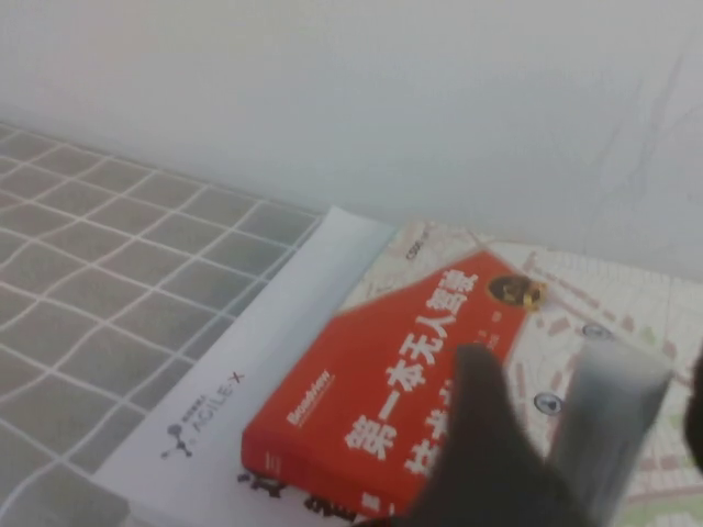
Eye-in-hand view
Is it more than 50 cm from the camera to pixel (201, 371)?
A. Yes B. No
B. No
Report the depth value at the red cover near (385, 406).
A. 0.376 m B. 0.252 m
B. 0.252 m
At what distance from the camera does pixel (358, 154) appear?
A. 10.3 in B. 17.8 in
B. 17.8 in
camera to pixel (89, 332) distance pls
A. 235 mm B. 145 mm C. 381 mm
C. 381 mm
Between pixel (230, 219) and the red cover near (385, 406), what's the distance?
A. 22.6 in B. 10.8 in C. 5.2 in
B. 10.8 in
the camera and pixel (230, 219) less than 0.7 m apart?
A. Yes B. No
A. Yes
